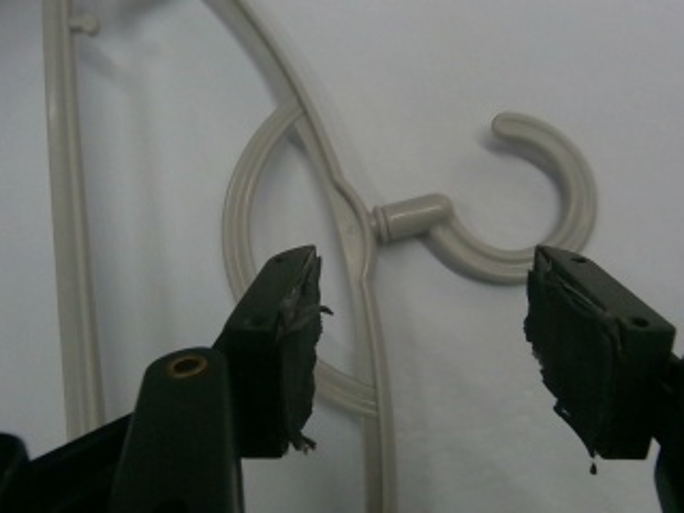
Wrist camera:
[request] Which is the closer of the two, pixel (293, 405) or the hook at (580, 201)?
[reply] I'd say pixel (293, 405).
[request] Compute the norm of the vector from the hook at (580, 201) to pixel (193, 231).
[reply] I'd say 15 centimeters.
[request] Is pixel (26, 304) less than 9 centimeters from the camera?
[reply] No.
